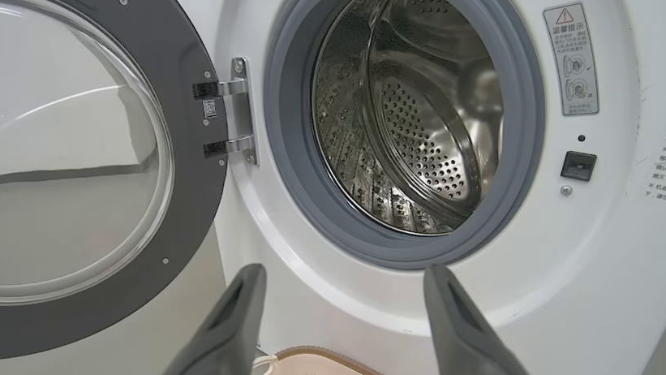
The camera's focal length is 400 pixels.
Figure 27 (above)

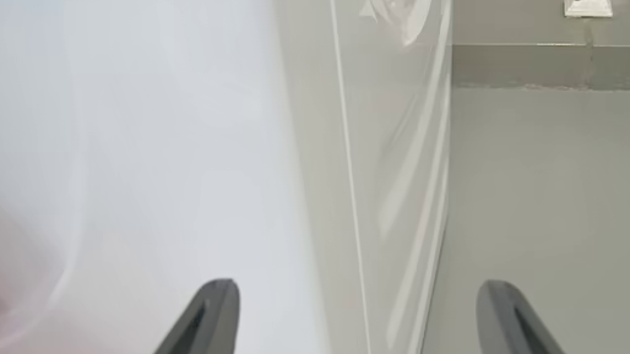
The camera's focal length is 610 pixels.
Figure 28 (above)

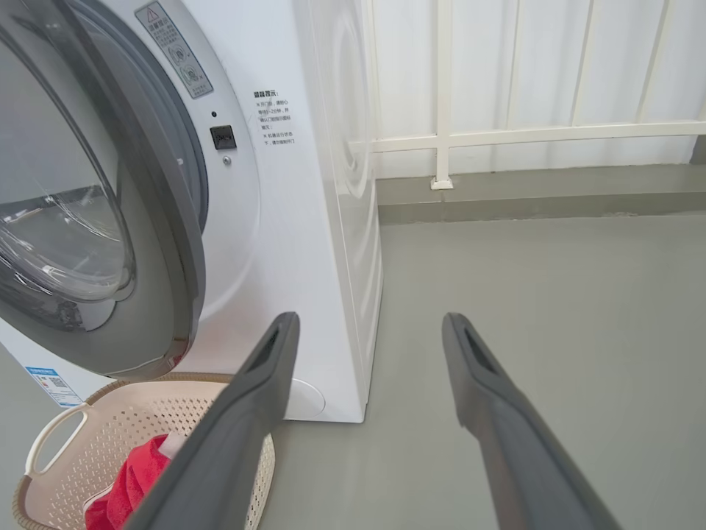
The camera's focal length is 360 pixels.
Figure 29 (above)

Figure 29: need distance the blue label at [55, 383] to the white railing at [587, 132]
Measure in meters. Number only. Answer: 1.567
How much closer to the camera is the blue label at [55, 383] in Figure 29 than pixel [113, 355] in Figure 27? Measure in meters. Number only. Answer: 0.126
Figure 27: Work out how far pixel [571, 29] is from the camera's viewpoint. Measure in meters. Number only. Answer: 0.316
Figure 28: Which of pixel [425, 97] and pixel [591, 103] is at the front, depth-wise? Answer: pixel [425, 97]
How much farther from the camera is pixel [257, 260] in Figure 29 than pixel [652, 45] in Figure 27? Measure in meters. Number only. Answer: 0.157
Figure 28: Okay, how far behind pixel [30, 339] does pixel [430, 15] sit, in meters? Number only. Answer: 0.150
